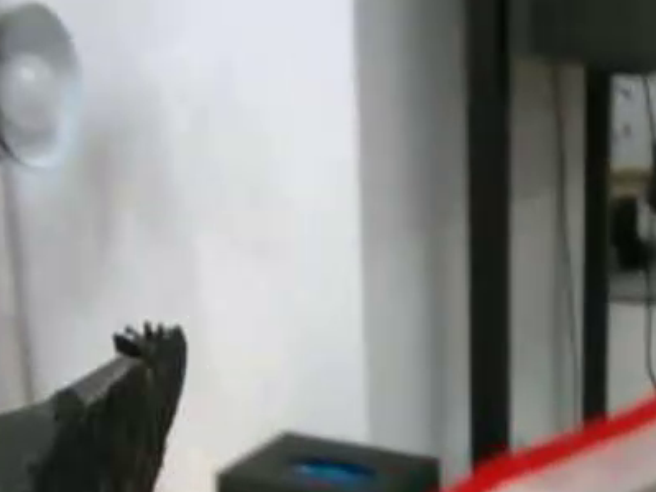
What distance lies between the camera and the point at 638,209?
7.489 ft

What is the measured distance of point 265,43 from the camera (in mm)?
894

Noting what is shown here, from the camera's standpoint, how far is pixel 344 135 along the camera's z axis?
852 mm

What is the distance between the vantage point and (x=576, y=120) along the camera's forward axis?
1.340 meters

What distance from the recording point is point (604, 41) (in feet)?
3.186

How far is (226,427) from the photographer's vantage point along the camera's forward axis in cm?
99.1

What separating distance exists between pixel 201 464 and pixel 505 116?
492 millimetres

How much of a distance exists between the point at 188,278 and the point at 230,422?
13.8 centimetres

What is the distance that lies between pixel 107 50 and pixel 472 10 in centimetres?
44.2

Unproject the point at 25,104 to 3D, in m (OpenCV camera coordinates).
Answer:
(-0.296, -0.102, 0.868)

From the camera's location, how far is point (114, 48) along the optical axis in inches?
39.86

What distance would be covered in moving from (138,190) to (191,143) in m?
0.095

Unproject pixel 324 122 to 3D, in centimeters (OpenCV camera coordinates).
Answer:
(0.0, -9.5, 86.4)

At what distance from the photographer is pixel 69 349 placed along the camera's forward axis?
112.3cm

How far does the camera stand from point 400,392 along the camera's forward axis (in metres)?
0.931

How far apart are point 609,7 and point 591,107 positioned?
0.361 metres

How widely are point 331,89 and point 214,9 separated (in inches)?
6.31

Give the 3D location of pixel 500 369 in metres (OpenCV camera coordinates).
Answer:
(0.203, 0.108, 0.919)
